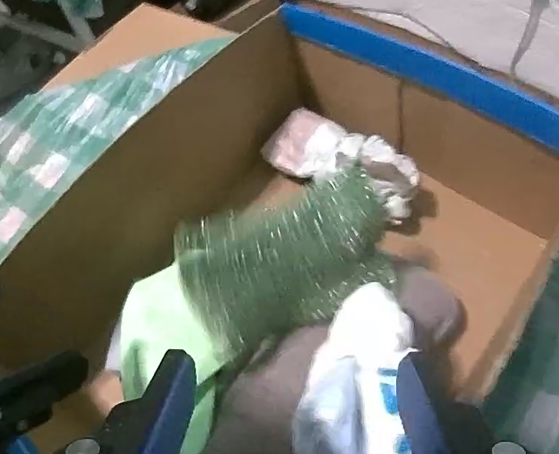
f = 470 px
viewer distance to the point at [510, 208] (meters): 0.288
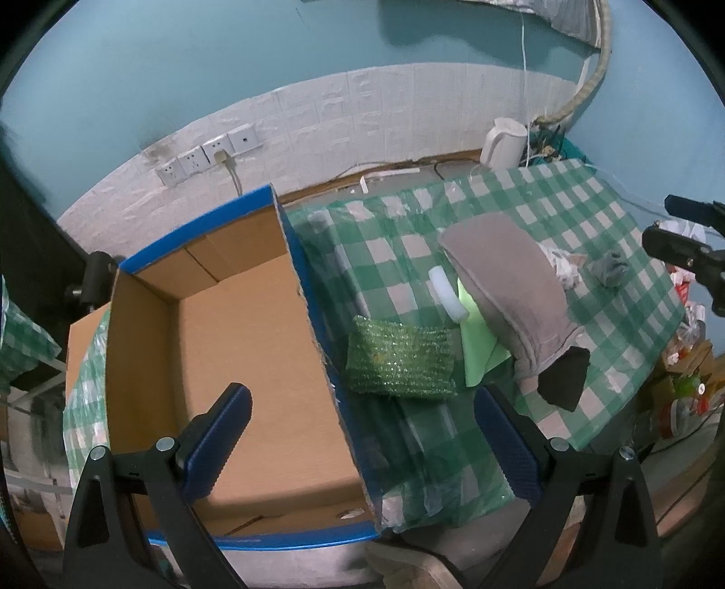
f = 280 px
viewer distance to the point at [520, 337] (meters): 0.237
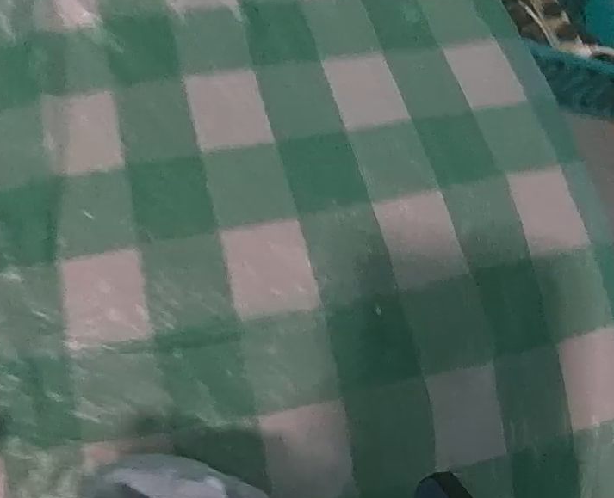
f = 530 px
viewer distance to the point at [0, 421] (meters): 0.154
